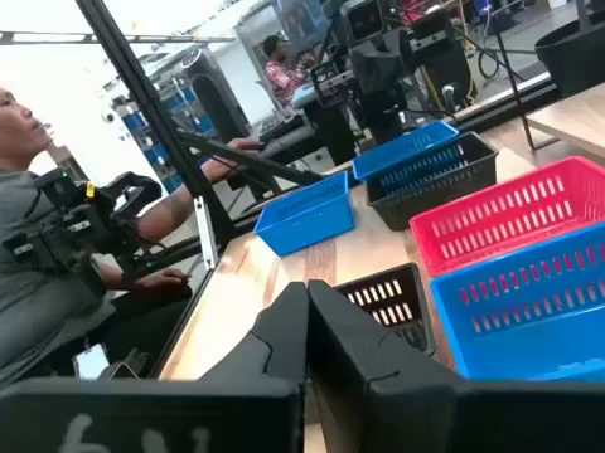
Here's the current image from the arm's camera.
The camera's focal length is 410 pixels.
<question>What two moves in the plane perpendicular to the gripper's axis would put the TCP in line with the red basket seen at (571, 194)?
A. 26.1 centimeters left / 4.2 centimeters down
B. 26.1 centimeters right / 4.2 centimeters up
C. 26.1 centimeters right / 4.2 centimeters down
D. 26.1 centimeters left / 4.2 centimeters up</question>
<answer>C</answer>
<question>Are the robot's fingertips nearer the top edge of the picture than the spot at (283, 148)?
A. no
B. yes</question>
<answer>A</answer>
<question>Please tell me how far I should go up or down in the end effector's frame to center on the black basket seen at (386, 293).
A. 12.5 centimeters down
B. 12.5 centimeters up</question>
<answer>A</answer>
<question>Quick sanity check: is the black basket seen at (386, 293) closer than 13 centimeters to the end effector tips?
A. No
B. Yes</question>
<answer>A</answer>
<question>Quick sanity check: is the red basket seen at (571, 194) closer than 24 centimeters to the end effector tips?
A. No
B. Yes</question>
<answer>A</answer>
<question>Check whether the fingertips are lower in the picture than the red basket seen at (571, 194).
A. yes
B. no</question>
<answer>A</answer>
